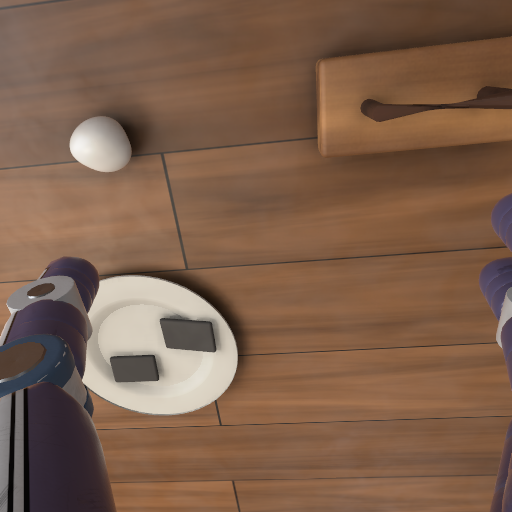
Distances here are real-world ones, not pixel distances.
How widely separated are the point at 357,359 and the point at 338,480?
193 millimetres

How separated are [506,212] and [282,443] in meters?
0.39

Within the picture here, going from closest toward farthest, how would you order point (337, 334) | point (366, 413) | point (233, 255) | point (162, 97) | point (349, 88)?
point (349, 88) < point (162, 97) < point (233, 255) < point (337, 334) < point (366, 413)

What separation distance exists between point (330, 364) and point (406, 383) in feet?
0.27

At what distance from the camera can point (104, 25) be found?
0.791ft

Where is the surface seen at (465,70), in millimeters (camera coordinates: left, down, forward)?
(-125, -111, 222)

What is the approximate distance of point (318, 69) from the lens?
0.751 ft

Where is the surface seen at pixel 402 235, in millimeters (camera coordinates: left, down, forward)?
(-118, -16, 299)

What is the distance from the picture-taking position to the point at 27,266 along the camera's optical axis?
32.9cm

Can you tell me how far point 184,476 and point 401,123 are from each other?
45.8 cm

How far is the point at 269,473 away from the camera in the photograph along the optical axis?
1.475 ft

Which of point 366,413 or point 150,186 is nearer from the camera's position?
point 150,186

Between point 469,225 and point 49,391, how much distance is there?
30.8 centimetres

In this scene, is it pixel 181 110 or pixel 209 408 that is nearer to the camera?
pixel 181 110

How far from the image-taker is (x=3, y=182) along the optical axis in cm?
29.4

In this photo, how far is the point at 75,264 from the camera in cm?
12.6

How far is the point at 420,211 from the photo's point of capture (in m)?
0.29

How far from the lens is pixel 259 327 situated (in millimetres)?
348

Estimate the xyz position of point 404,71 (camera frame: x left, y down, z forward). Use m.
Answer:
(-0.089, -0.111, 0.224)

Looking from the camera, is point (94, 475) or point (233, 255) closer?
point (94, 475)

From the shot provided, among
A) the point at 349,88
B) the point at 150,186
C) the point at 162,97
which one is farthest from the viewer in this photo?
the point at 150,186

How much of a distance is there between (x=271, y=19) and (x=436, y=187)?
0.17 meters

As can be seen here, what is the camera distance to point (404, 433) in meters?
0.41
